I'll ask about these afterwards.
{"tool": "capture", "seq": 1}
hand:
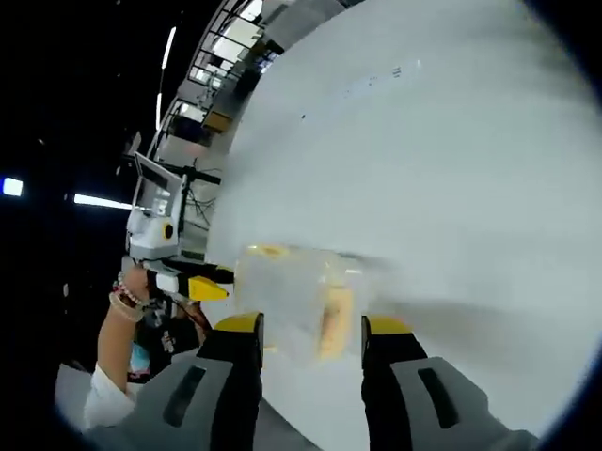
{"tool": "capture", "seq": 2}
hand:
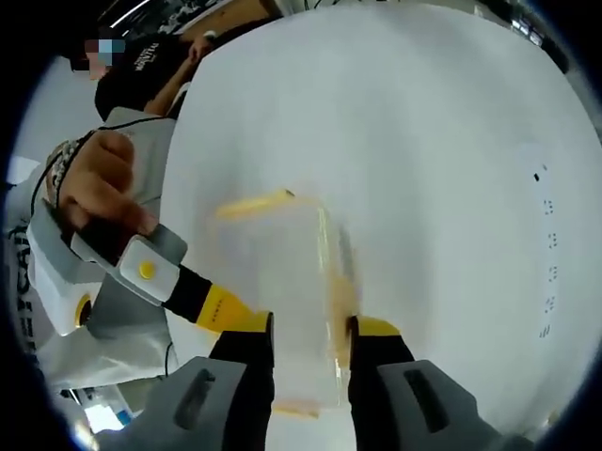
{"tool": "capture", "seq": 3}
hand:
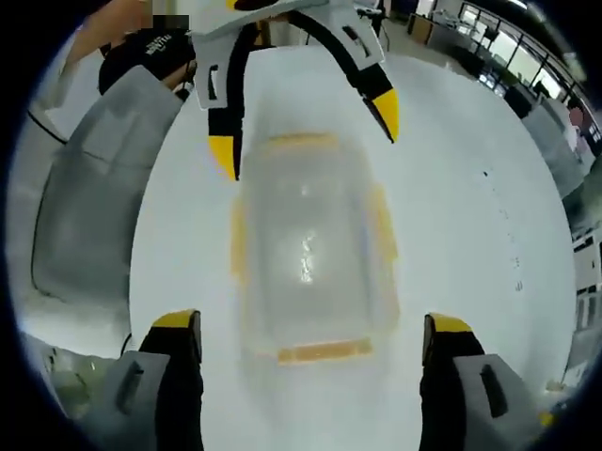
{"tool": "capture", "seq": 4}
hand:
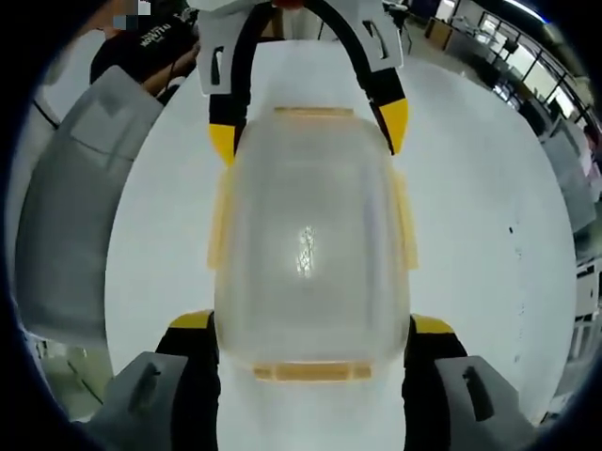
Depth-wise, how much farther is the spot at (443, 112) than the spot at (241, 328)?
About 6.3 inches.
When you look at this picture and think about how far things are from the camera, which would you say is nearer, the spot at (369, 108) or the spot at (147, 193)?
The spot at (147, 193).
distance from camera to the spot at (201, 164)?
About 8.1 inches.
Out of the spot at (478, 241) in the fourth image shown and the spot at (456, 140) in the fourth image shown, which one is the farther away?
The spot at (456, 140) in the fourth image shown.
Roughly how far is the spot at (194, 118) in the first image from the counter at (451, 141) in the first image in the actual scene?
About 232.9 inches.
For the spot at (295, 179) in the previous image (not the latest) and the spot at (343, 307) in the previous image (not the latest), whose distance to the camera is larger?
The spot at (295, 179) in the previous image (not the latest).
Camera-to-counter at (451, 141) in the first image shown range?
About 6.0 inches.
